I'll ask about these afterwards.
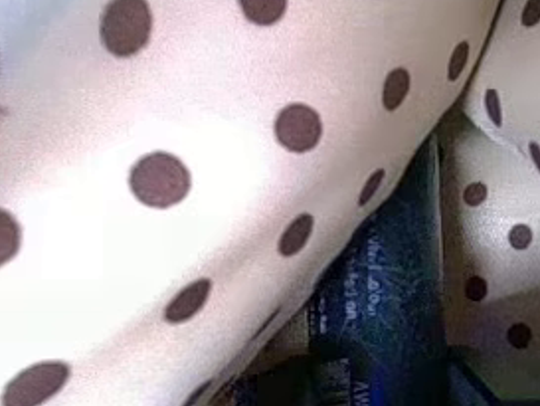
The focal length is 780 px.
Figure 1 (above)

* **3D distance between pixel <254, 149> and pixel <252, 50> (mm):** 9
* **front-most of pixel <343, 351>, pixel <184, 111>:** pixel <184, 111>
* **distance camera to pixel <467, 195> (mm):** 109
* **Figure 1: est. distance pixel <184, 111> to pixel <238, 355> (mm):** 26
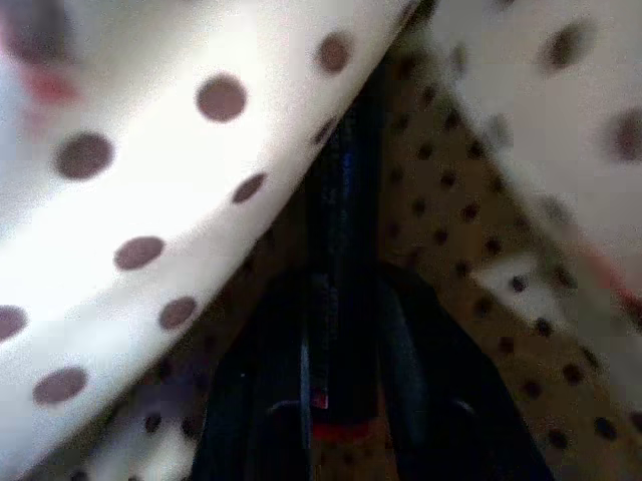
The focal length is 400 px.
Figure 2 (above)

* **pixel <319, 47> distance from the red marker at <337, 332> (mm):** 57
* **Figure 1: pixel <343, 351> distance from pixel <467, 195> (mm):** 33
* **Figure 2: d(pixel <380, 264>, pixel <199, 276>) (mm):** 41
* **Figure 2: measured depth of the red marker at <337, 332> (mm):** 88
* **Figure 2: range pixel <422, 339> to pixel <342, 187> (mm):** 35
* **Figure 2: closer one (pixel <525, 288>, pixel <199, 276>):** pixel <199, 276>
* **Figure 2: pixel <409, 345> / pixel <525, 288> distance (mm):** 41
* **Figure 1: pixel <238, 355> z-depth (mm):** 79
